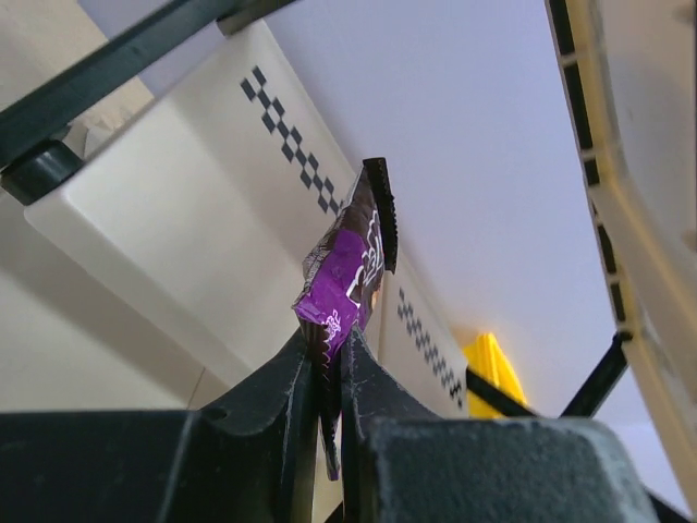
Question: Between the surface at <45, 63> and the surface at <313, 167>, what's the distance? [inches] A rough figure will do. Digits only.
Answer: 12

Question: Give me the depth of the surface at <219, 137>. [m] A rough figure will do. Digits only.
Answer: 0.23

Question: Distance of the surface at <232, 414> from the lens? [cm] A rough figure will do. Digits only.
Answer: 8

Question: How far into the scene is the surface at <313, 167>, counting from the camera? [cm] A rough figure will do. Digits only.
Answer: 33

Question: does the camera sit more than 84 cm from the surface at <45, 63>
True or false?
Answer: False.

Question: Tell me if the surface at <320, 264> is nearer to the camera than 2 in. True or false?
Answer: False.

